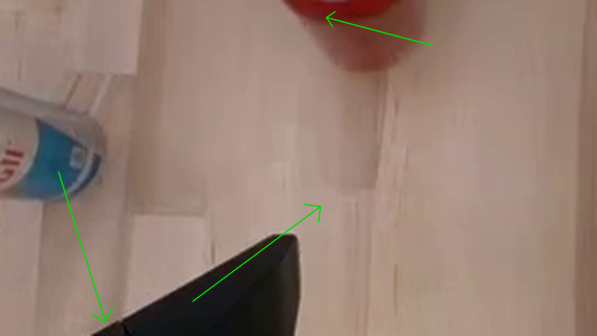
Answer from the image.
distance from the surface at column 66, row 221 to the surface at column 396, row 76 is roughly 20.0 cm
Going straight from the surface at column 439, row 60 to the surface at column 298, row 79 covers 8.0 cm.
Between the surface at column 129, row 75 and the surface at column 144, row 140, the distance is 3.9 cm.
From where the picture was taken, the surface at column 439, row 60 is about 38.5 cm away.
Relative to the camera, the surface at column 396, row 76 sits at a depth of 39.0 cm.
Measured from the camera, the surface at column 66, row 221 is 42.2 cm away.
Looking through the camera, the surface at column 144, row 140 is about 41.7 cm away.
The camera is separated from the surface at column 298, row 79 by 40.1 cm.
